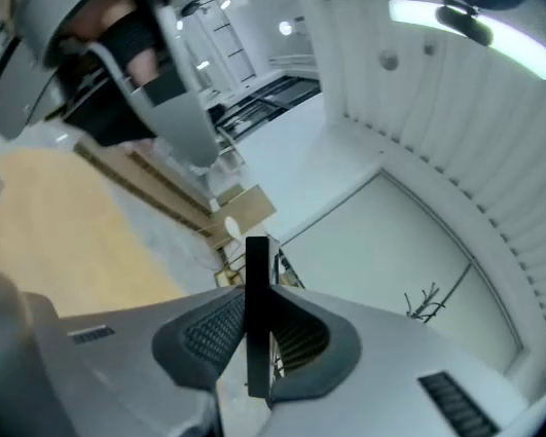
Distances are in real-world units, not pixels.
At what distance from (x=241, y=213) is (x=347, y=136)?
221.5 cm

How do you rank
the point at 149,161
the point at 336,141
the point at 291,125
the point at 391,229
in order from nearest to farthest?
1. the point at 149,161
2. the point at 391,229
3. the point at 336,141
4. the point at 291,125

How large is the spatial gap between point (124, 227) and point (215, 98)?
812.8 cm

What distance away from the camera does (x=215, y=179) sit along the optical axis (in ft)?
8.593

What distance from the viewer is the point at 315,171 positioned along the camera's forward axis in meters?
2.264

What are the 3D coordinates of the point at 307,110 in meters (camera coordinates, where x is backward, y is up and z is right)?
(-3.030, 2.421, 0.837)

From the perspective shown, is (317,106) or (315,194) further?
(317,106)

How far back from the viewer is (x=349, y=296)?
62.88 inches

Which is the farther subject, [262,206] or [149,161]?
[262,206]

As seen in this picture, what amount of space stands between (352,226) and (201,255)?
75.44 inches

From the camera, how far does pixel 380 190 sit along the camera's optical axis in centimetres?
197.9

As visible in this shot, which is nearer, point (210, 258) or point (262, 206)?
point (210, 258)

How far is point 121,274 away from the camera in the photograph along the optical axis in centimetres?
35.0

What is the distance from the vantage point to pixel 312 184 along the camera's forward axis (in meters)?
2.181

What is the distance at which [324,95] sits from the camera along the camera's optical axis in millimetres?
2077

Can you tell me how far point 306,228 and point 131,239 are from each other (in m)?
1.929

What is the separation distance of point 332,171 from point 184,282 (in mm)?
2307

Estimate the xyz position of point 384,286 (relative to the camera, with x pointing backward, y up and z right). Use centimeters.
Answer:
(-151.2, -77.3, 125.7)

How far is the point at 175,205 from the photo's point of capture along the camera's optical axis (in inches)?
63.26

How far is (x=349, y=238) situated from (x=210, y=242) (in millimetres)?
1876

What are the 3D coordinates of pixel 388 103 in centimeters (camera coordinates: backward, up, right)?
(-151.8, 148.8, 158.1)

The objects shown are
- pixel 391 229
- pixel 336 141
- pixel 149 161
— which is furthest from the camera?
pixel 336 141

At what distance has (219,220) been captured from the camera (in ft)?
7.672
